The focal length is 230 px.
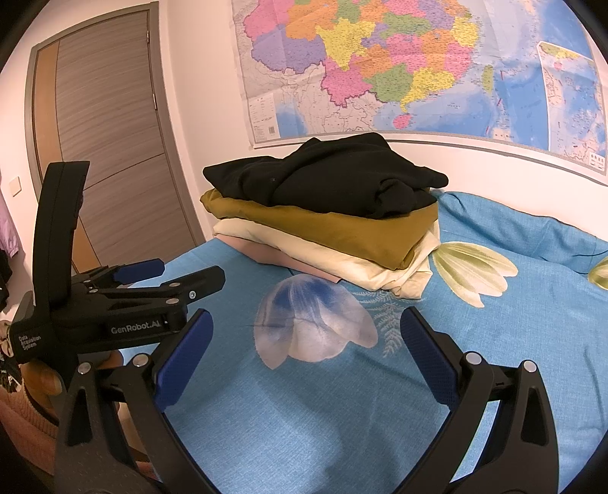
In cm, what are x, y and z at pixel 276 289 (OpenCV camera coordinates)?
(-3.9, 5.7, 29.6)

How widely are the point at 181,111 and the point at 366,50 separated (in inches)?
43.13

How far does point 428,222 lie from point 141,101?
1425mm

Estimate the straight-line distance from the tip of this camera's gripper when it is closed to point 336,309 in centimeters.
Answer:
12.7

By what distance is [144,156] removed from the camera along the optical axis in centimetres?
100.7

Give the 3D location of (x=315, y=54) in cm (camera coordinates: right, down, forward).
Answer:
(2.0, -41.8, 39.5)

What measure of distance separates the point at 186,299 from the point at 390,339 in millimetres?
175

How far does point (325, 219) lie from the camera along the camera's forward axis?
255 millimetres

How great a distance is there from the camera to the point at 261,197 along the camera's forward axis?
314mm

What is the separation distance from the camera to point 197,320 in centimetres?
9.0

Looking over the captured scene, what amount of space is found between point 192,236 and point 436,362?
1533mm

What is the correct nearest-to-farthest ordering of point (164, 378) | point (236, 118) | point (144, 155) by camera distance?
point (164, 378)
point (236, 118)
point (144, 155)

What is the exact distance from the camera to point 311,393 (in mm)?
165

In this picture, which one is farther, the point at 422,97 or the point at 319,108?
the point at 319,108

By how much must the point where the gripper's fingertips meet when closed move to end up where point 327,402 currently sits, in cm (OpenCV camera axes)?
(1.6, 8.8, 2.7)

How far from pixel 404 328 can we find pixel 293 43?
612 millimetres

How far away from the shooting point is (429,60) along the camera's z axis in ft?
0.85

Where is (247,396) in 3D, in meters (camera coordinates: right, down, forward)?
(-0.051, 0.131, 0.169)

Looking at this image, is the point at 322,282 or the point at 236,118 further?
the point at 236,118

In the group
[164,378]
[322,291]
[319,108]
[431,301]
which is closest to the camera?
[164,378]

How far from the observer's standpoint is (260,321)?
0.819 feet

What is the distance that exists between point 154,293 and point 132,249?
1352mm

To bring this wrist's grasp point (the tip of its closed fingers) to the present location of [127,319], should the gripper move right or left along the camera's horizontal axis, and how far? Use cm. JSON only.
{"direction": "left", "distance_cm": 8.3}

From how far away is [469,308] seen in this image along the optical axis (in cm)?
20.0

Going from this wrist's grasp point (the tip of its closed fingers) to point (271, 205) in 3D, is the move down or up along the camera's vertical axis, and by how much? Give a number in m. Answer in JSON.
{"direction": "up", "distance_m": 0.089}

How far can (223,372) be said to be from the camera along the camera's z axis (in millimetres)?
192

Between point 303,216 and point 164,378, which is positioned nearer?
point 164,378
